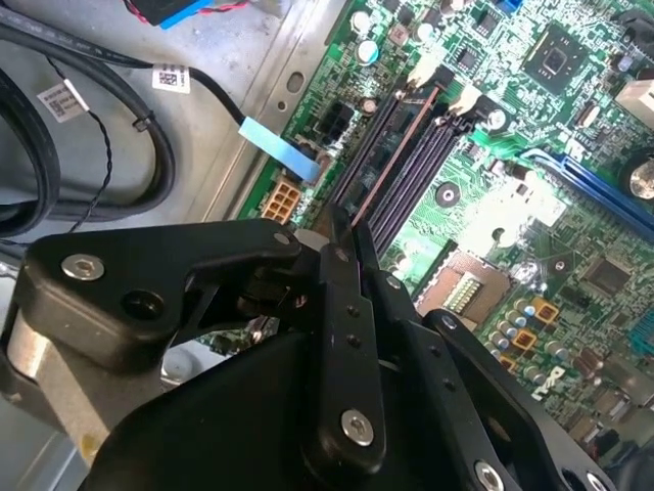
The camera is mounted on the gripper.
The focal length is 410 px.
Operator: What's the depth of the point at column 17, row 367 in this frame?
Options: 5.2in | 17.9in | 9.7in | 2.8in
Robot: 2.8in
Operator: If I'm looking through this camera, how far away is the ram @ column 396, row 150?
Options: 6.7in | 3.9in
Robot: 6.7in
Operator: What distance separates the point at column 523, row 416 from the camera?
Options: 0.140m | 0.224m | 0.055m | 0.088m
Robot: 0.088m
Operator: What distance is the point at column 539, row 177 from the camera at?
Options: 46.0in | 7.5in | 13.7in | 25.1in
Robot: 7.5in
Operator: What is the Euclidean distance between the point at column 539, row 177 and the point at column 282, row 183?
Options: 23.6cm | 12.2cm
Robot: 12.2cm
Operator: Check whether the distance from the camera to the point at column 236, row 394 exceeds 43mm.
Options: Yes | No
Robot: Yes
